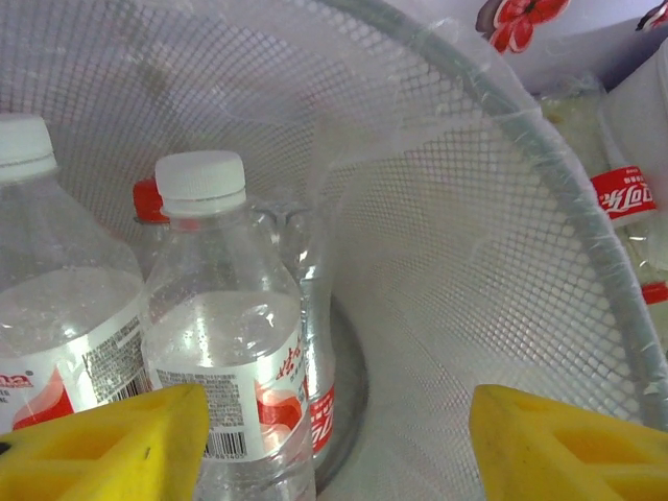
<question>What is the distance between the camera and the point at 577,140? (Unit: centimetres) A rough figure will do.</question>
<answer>47 cm</answer>
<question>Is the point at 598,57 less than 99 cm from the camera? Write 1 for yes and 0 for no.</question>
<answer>1</answer>
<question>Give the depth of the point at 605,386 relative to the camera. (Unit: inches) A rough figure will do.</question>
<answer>4 in</answer>
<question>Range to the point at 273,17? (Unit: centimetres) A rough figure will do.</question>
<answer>13 cm</answer>
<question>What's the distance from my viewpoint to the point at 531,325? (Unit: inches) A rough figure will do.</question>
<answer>5 in</answer>
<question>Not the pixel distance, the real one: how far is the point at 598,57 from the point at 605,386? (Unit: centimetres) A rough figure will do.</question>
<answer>48 cm</answer>
